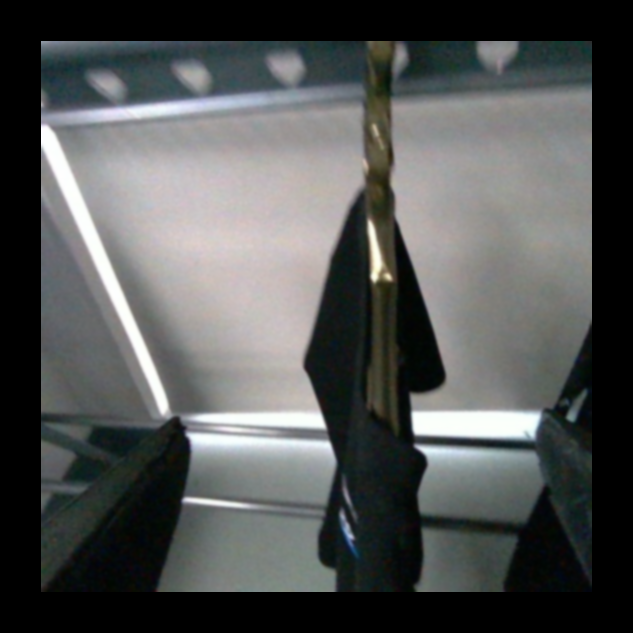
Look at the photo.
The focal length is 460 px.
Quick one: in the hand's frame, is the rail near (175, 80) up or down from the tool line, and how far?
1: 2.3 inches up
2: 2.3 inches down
1
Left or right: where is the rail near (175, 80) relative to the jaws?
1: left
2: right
1
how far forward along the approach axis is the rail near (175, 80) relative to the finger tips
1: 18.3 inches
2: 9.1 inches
2
